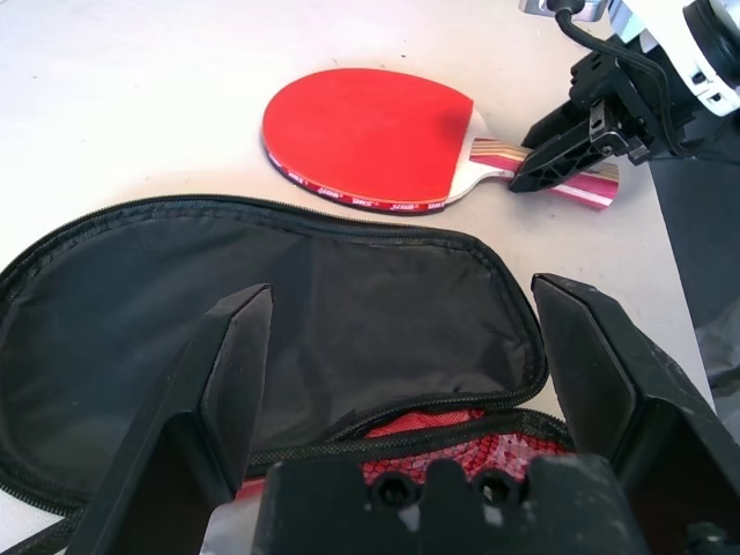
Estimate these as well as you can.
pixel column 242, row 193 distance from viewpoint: 31 centimeters.
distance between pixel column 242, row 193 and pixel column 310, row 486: 27 centimeters.
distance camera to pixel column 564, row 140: 30 centimeters.
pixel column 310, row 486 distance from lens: 6 centimeters.
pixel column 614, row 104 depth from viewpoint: 28 centimeters.
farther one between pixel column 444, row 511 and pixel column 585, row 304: Pixel column 585, row 304.
